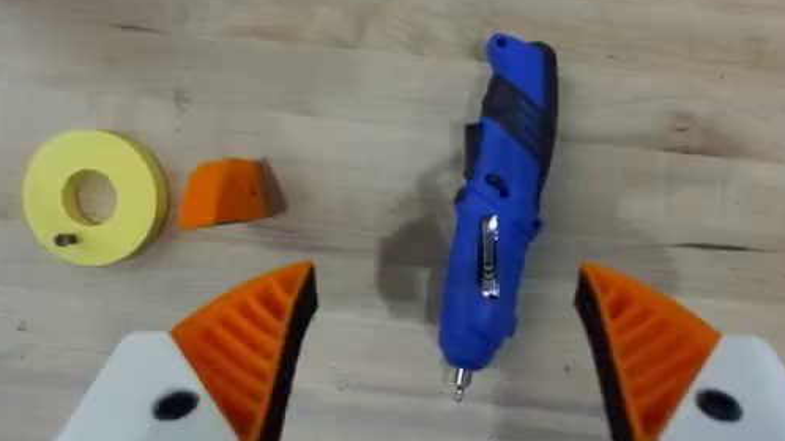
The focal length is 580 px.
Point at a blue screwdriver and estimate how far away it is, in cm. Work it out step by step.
Location: (502, 219)
Endpoints: (466, 386), (526, 42)
Apparent size = √((526 - 466)² + (386 - 42)²) = 349 px
Real size ≈ 22.1 cm
Depth = focal length × real size / apparent size = 580 × 22.1 / 349 = 36.7 cm
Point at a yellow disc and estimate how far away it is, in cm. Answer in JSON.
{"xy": [95, 196], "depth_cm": 39.2}
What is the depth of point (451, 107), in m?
0.384
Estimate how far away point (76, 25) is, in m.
0.385
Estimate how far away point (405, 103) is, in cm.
38.5
